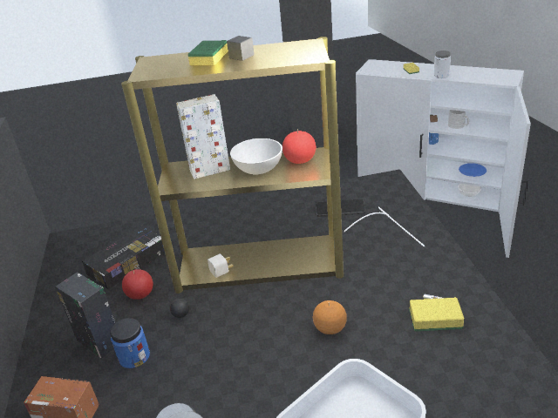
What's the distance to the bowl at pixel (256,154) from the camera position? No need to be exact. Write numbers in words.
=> five feet
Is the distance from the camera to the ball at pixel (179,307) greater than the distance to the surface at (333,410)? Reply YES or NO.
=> YES
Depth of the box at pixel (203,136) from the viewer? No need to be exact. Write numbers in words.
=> four feet
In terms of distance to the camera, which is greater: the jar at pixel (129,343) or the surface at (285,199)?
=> the surface at (285,199)
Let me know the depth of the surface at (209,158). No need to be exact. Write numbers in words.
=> five feet
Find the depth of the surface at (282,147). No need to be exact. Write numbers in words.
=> five feet
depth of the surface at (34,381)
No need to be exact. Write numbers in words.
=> four feet
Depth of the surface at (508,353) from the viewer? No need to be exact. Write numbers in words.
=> four feet
